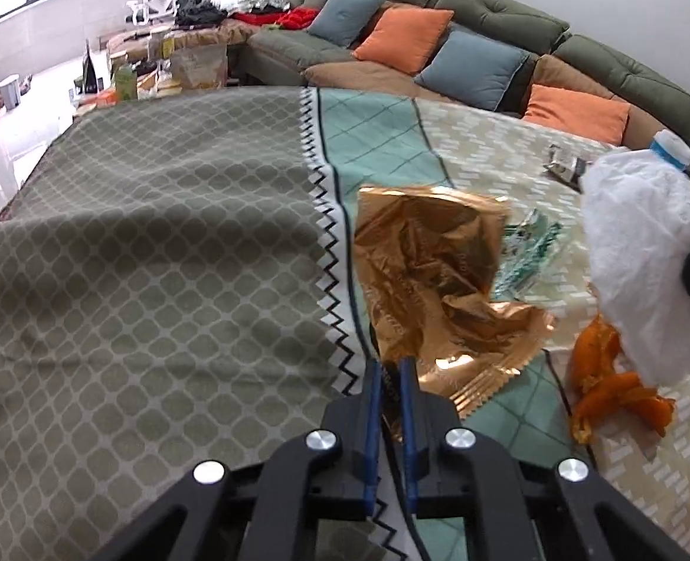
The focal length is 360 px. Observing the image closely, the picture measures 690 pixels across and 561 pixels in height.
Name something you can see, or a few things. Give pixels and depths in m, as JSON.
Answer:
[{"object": "tablecloth", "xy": [125, 268], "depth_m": 0.141}, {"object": "copper foil wrapper", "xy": [439, 286], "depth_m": 0.129}, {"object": "white tissue wad", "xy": [651, 263], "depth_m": 0.082}]

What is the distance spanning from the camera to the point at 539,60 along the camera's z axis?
1.132 metres

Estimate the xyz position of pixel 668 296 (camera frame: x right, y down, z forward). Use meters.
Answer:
(0.100, 0.005, 0.080)

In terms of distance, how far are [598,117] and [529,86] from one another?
0.367 m

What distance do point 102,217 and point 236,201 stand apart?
0.221 feet

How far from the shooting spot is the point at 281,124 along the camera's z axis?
240 millimetres

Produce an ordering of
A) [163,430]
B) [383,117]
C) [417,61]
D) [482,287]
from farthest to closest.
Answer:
[417,61]
[383,117]
[482,287]
[163,430]

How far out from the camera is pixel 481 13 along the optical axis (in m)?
1.264

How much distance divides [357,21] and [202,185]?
1981mm

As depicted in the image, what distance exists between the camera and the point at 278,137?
23.1cm

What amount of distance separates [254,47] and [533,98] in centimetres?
148.4

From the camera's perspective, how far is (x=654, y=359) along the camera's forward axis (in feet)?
0.274

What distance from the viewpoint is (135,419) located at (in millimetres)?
100

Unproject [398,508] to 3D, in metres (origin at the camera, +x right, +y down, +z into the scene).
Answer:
(0.015, 0.073, 0.100)

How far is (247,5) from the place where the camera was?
6.484ft

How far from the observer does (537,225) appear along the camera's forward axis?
0.518 feet

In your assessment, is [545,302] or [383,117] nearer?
[545,302]

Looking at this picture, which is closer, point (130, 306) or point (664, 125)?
point (130, 306)
